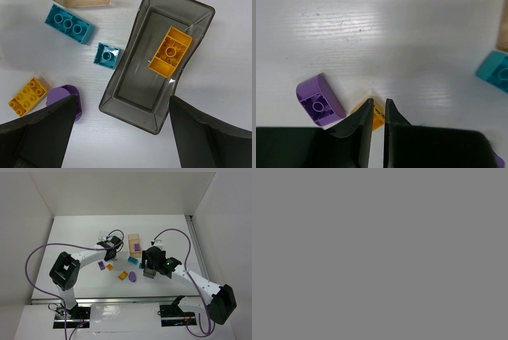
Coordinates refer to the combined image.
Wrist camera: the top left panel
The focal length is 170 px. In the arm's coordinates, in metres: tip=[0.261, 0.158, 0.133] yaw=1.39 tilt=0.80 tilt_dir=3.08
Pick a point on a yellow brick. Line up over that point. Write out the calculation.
Yellow brick: at (27, 96)
Spot straight below the gripper: (135, 84)
Error right in the image ≈ -0.167 m
Error up in the image ≈ -0.020 m
Image right, in the arm's axes = (cos(yaw), sin(yaw)) = (cos(1.39), sin(1.39)) = (0.180, 0.984)
Image up, in the arm's axes = (-sin(yaw), cos(yaw)) = (-0.984, 0.180)
Move = error right × image right + error up × image up = -0.167 × (0.180, 0.984) + (-0.020) × (-0.984, 0.180) = (-0.010, -0.168) m
Goal = tip + move = (0.261, 0.158) + (-0.010, -0.168) = (0.251, -0.010) m
Distance to move = √((-0.010)² + (-0.168)²) = 0.168 m
Lined up already (within 0.02 m)? 0.168 ≥ 0.02, so no
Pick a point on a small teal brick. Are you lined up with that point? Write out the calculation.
Small teal brick: at (106, 55)
Spot straight below the gripper: (135, 84)
Error right in the image ≈ -0.040 m
Error up in the image ≈ 0.042 m
Image right, in the arm's axes = (cos(yaw), sin(yaw)) = (cos(1.39), sin(1.39)) = (0.180, 0.984)
Image up, in the arm's axes = (-sin(yaw), cos(yaw)) = (-0.984, 0.180)
Move = error right × image right + error up × image up = -0.040 × (0.180, 0.984) + 0.042 × (-0.984, 0.180) = (-0.049, -0.032) m
Goal = tip + move = (0.261, 0.158) + (-0.049, -0.032) = (0.212, 0.126) m
Distance to move = √((-0.049)² + (-0.032)²) = 0.059 m
Lined up (within 0.02 m)? 0.059 ≥ 0.02, so no
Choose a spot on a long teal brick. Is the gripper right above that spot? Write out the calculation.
Long teal brick: at (69, 24)
Spot straight below the gripper: (135, 84)
Error right in the image ≈ -0.097 m
Error up in the image ≈ 0.090 m
Image right, in the arm's axes = (cos(yaw), sin(yaw)) = (cos(1.39), sin(1.39)) = (0.180, 0.984)
Image up, in the arm's axes = (-sin(yaw), cos(yaw)) = (-0.984, 0.180)
Move = error right × image right + error up × image up = -0.097 × (0.180, 0.984) + 0.090 × (-0.984, 0.180) = (-0.106, -0.079) m
Goal = tip + move = (0.261, 0.158) + (-0.106, -0.079) = (0.155, 0.079) m
Distance to move = √((-0.106)² + (-0.079)²) = 0.132 m
Lined up (within 0.02 m)? 0.132 ≥ 0.02, so no
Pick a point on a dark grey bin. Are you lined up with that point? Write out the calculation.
Dark grey bin: at (158, 129)
Spot straight below the gripper: (135, 84)
Error right in the image ≈ 0.033 m
Error up in the image ≈ -0.047 m
Image right, in the arm's axes = (cos(yaw), sin(yaw)) = (cos(1.39), sin(1.39)) = (0.180, 0.984)
Image up, in the arm's axes = (-sin(yaw), cos(yaw)) = (-0.984, 0.180)
Move = error right × image right + error up × image up = 0.033 × (0.180, 0.984) + (-0.047) × (-0.984, 0.180) = (0.052, 0.024) m
Goal = tip + move = (0.261, 0.158) + (0.052, 0.024) = (0.313, 0.182) m
Distance to move = √(0.052² + 0.024²) = 0.057 m
Lined up (within 0.02 m)? 0.057 ≥ 0.02, so no
